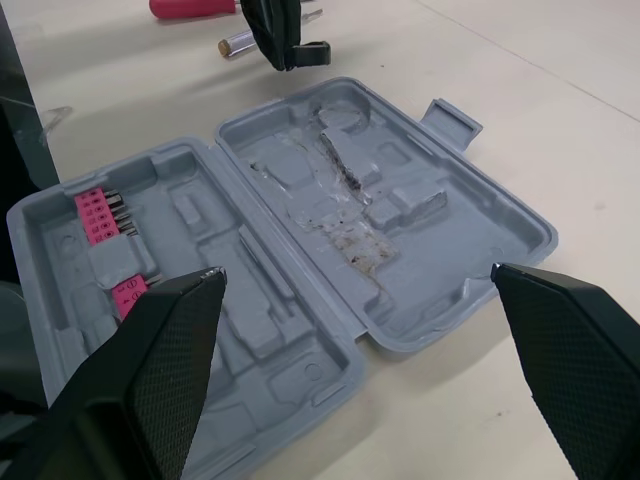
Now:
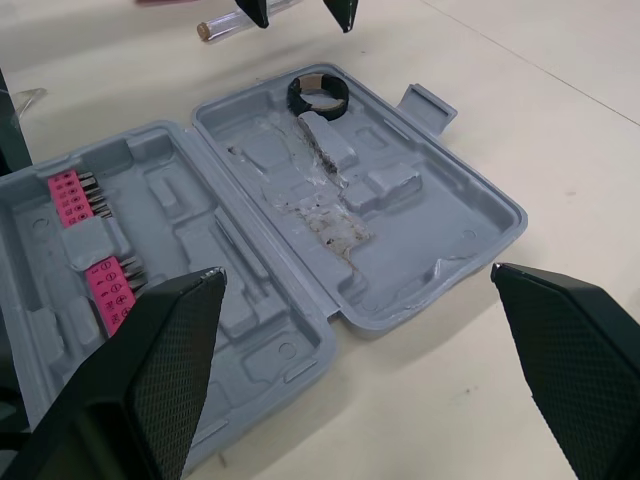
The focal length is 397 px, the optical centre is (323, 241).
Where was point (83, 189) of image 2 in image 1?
[109, 207]
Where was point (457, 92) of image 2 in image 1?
[479, 105]
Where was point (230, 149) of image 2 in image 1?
[253, 165]
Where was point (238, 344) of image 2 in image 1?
[264, 365]
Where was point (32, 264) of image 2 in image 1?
[59, 281]
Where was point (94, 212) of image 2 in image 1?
[120, 230]
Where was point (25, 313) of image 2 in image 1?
[53, 332]
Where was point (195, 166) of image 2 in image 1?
[219, 183]
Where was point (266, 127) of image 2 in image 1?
[288, 143]
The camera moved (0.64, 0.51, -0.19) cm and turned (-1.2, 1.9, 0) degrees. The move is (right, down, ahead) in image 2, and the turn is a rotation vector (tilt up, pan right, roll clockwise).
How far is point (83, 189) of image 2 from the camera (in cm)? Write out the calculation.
In image 1: (109, 207)
Lens distortion: small
With the camera's turn undone = (109, 207) rotated by (1.2, -1.9, 0) degrees = (91, 198)
Parallax in y = 198 − 189 = 9 px, too small to triangulate
Estimated depth ≈ 23.3 cm
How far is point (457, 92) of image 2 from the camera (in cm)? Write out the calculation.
In image 1: (479, 105)
Lens distortion: small
With the camera's turn undone = (479, 105) rotated by (1.2, -1.9, 0) degrees = (465, 97)
Parallax in x = 465 − 457 = 8 px, too small to triangulate
Estimated depth ≈ 32.0 cm
